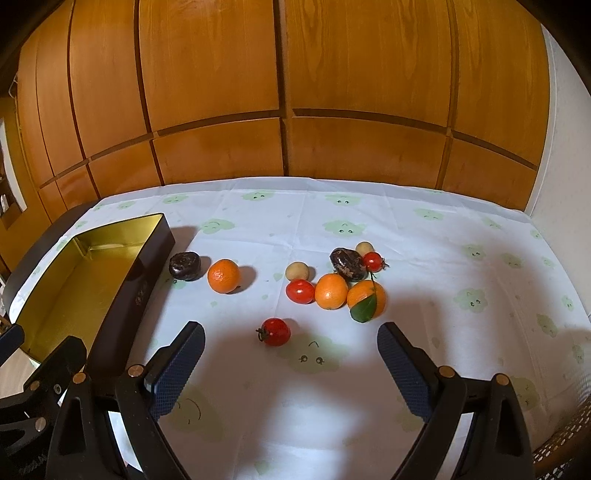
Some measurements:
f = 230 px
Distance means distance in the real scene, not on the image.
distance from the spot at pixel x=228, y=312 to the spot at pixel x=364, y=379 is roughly 0.156 meters
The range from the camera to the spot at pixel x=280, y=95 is 0.396 meters.
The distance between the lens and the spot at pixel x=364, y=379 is 0.177 meters.
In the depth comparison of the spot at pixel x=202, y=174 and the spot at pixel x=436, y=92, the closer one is the spot at pixel x=436, y=92.
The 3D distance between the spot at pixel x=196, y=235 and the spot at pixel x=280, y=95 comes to 0.342 meters.
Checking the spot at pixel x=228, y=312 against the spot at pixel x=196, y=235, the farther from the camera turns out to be the spot at pixel x=196, y=235.
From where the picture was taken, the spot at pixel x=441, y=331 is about 0.203 meters away.
